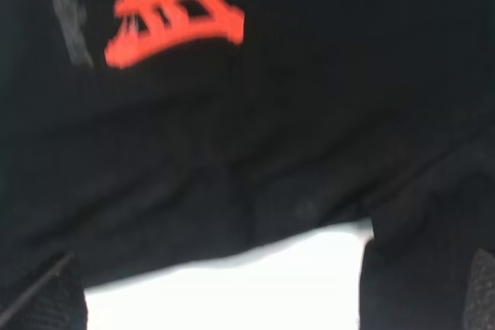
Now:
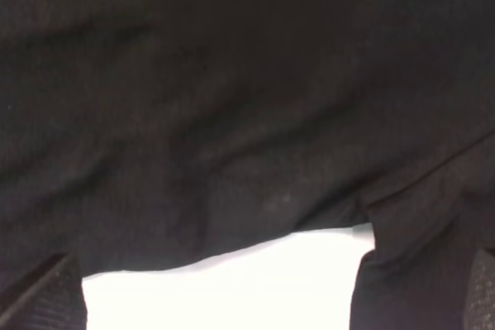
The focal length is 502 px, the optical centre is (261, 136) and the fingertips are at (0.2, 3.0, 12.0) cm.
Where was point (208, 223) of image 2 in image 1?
[254, 222]
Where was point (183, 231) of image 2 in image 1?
[236, 231]
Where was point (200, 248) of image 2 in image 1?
[249, 242]
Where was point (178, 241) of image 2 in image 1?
[234, 237]
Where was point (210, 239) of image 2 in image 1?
[256, 235]
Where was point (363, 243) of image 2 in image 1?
[365, 232]
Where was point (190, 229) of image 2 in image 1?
[242, 229]
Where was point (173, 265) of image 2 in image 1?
[230, 254]
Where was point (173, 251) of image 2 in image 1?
[230, 244]
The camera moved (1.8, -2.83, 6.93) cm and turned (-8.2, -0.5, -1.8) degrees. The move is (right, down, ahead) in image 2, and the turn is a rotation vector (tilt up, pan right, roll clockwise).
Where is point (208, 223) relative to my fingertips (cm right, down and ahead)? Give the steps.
In image 1: (254, 222)
Lens distortion: small
Without the rotation = (254, 222) rotated by (8.2, 0.5, 1.8) degrees = (257, 149)
Parallax in y = 149 - 223 = -74 px
Pixels from centre = 149 - 136 = 13 px
Depth = (focal length × move down - pixels from centre × move ahead) / parallax = (502 × (-2.83) - 13 × 6.93) / (-74) = (-1420.66 - 90.09) / (-74) = -1510.75 / (-74) = 20.4 cm
Right of the camera = (x - centre x) × depth / focal length = (208 - 261) × 20.4 / 502 = -2.2 cm
Down from the camera = (y - centre y) × depth / focal length = (223 - 136) × 20.4 / 502 = 3.5 cm
From the fingertips = (right, down, depth) - fingertips = (-2.2, 3.5, 20.4) - (0.2, 3.0, 12.0) = (-2.4, 0.5, 8.4) cm
Between the fingers? no
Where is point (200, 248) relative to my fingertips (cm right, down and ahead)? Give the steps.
In image 1: (249, 242)
Lens distortion: small
Without the rotation = (249, 242) rotated by (8.2, 0.5, 1.8) degrees = (251, 168)
Parallax in y = 168 - 248 = -80 px
Pixels from centre = 168 - 136 = 32 px
Depth = (focal length × move down - pixels from centre × move ahead) / parallax = (502 × (-2.83) - 32 × 6.93) / (-80) = (-1420.66 - 221.76) / (-80) = -1642.42 / (-80) = 20.5 cm
Right of the camera = (x - centre x) × depth / focal length = (200 - 261) × 20.5 / 502 = -2.5 cm
Down from the camera = (y - centre y) × depth / focal length = (248 - 136) × 20.5 / 502 = 4.6 cm
From the fingertips = (right, down, depth) - fingertips = (-2.5, 4.6, 20.5) - (0.2, 3.0, 12.0) = (-2.7, 1.6, 8.5) cm
Between the fingers? no
